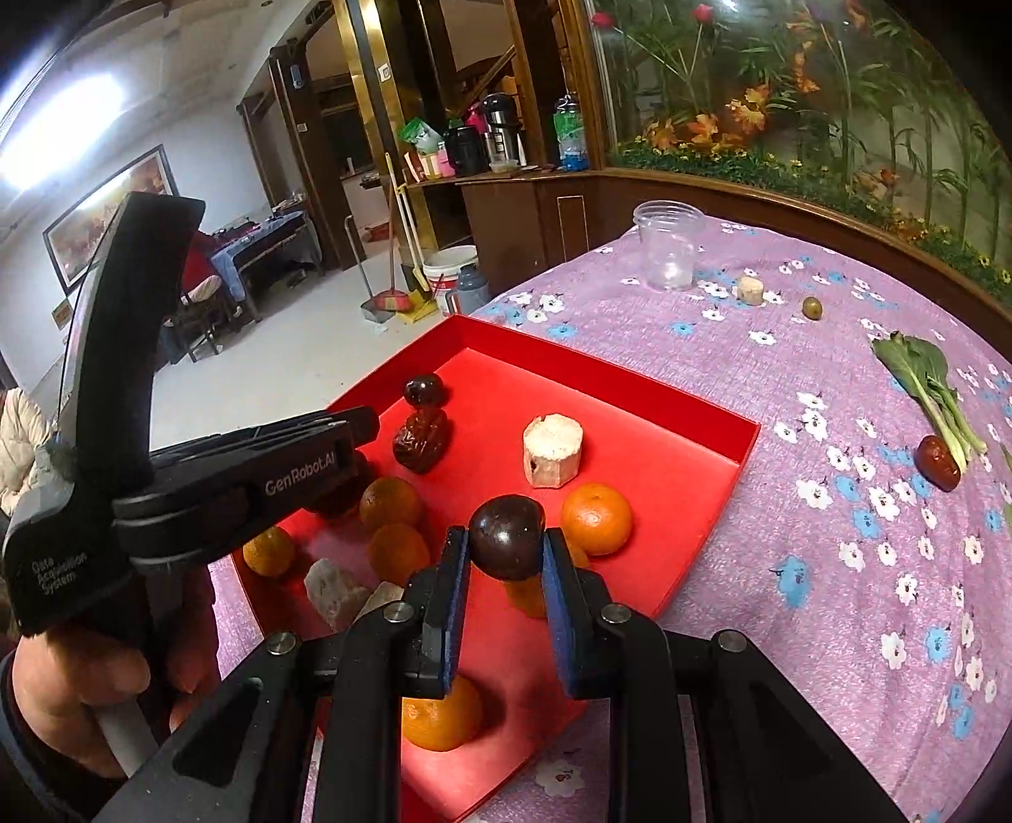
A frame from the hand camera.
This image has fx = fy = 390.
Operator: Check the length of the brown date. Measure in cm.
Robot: 4.3 cm
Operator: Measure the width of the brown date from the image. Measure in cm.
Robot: 3.0 cm
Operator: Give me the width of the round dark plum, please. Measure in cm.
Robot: 2.3 cm
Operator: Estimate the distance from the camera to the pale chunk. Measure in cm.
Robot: 31.6 cm
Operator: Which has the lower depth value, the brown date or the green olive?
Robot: the brown date
